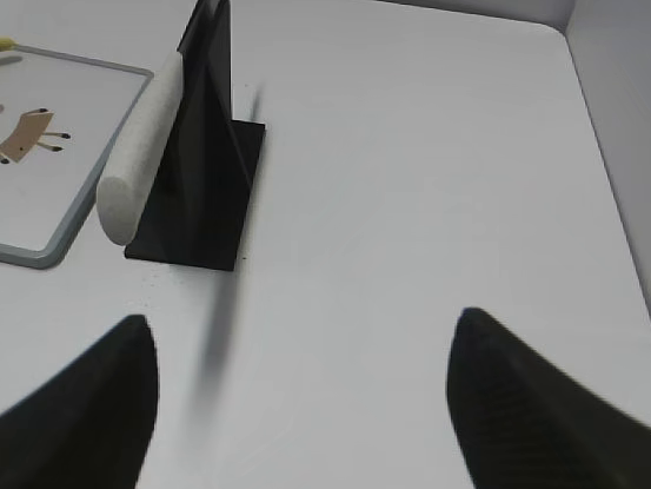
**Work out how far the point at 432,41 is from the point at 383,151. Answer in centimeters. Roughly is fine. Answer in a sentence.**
Going straight from the point at 432,41 to the point at 383,151 covers 18 cm.

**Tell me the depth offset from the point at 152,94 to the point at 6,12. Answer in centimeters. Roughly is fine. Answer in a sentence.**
The difference in camera distance, the point at 6,12 minus the point at 152,94, is 26 cm.

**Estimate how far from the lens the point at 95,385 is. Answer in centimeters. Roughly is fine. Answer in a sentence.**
Measured from the camera, the point at 95,385 is 9 cm away.

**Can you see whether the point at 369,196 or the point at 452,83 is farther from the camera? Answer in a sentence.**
For the point at 369,196 versus the point at 452,83, the deeper object is the point at 452,83.

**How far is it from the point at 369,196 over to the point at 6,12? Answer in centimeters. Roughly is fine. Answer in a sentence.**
In the real scene, the point at 369,196 and the point at 6,12 are separated by 40 cm, point to point.

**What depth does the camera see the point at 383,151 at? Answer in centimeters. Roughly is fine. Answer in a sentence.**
Measured from the camera, the point at 383,151 is 51 cm away.

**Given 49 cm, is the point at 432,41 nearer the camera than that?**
nope

